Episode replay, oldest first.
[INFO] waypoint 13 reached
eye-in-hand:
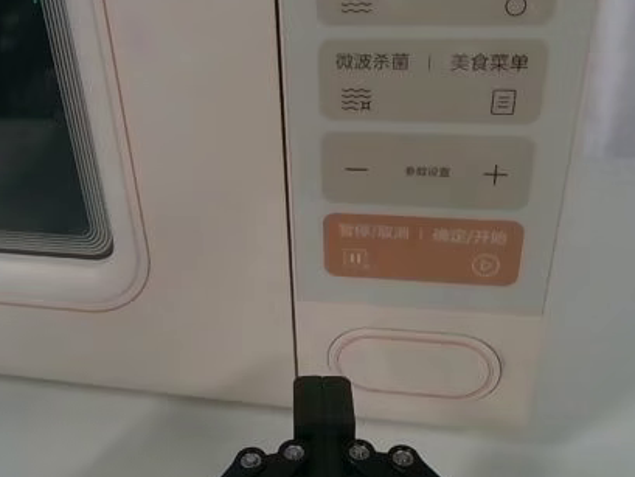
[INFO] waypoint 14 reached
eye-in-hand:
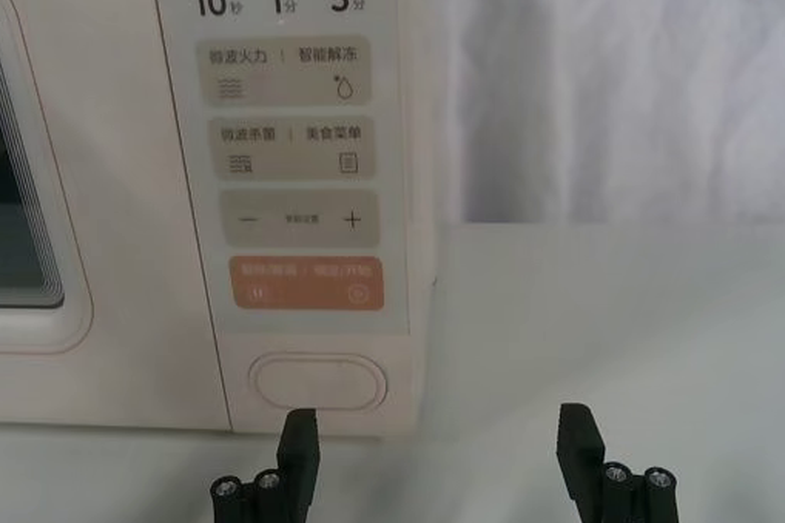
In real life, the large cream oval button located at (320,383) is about 0.056 metres long.
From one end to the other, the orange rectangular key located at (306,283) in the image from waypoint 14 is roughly 0.058 metres.
